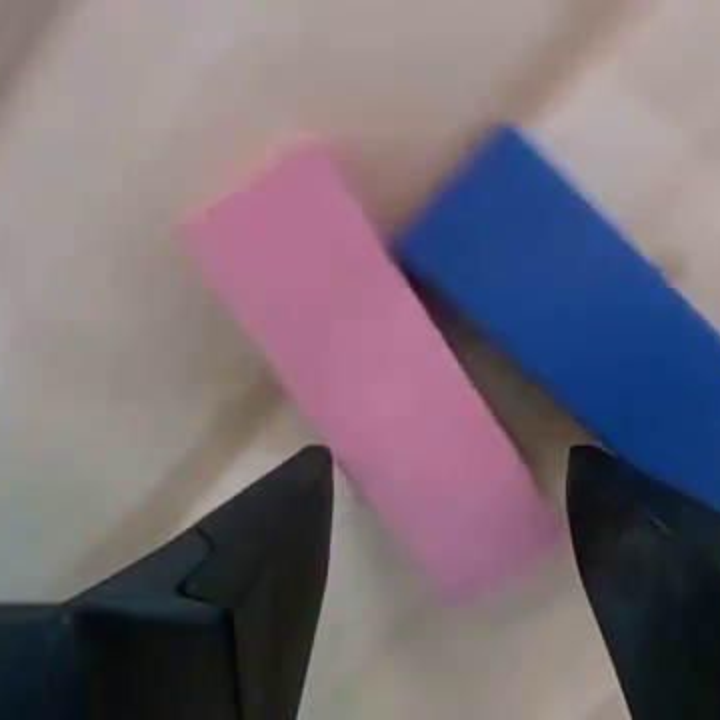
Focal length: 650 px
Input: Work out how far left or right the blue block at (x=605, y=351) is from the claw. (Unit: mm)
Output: Probably 19 mm to the right.
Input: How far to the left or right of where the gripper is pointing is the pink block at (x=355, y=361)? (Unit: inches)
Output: It comes to 0.6 in to the left.
